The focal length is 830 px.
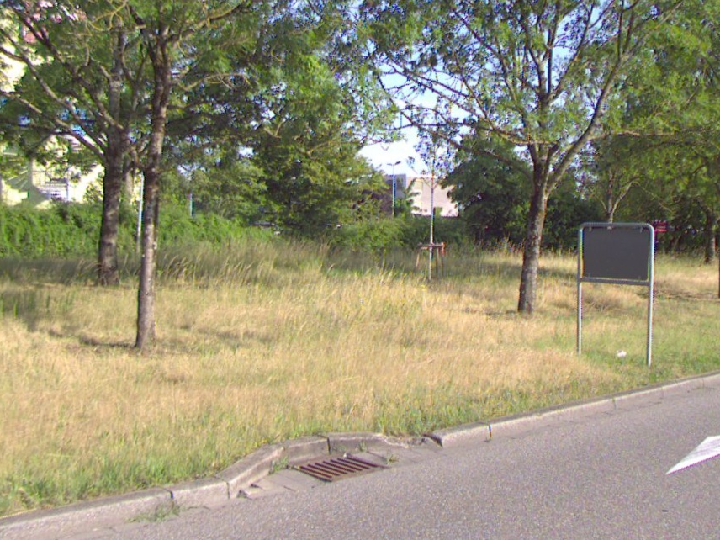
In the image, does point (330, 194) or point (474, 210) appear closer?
point (330, 194)

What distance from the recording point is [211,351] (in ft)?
33.3

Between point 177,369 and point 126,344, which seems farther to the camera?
point 126,344

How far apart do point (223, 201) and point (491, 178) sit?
14620mm

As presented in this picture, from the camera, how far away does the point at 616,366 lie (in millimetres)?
9575

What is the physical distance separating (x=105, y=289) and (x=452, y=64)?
24.8ft

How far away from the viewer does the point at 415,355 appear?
10.1 metres

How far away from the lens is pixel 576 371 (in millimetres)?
9206

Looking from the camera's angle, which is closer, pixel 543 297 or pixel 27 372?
pixel 27 372

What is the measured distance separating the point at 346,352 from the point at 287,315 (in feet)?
12.3

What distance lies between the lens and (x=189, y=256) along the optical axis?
69.8ft

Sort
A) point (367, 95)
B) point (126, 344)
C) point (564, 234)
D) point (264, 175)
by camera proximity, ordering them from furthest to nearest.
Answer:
1. point (564, 234)
2. point (264, 175)
3. point (126, 344)
4. point (367, 95)

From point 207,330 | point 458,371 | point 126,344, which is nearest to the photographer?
point 458,371

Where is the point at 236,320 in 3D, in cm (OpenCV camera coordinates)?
(-194, 75, 1304)

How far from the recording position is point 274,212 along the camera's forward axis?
1428 inches

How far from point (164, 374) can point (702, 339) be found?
311 inches

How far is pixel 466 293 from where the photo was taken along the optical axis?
1928 centimetres

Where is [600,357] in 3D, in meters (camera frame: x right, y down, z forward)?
(2.91, 1.02, 10.30)

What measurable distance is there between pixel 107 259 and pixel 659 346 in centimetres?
1086

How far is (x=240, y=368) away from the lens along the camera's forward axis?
29.2ft

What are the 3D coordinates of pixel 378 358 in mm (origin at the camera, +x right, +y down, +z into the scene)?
(205, 989, 9789)

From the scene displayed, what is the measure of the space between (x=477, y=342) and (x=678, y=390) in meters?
2.96

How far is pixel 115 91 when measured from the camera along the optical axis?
1891 centimetres
